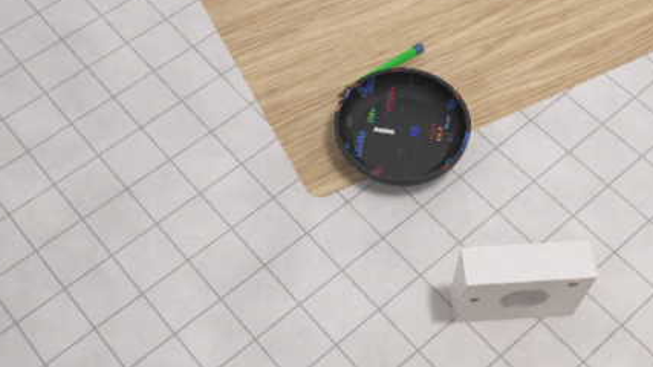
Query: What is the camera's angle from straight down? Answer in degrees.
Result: 30
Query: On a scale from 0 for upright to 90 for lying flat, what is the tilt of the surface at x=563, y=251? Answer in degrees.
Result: 90
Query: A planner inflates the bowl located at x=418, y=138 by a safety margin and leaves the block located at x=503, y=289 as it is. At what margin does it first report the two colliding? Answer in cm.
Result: 8.3
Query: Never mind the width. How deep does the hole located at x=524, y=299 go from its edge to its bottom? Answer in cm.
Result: 1.1
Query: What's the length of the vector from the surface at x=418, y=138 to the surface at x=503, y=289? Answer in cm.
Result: 17.5
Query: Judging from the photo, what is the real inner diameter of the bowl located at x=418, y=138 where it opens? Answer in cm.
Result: 10.4
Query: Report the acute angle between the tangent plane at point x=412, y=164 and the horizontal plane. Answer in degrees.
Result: 0
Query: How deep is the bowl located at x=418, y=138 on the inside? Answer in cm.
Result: 2.2
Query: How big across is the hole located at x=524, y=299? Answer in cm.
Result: 3.6
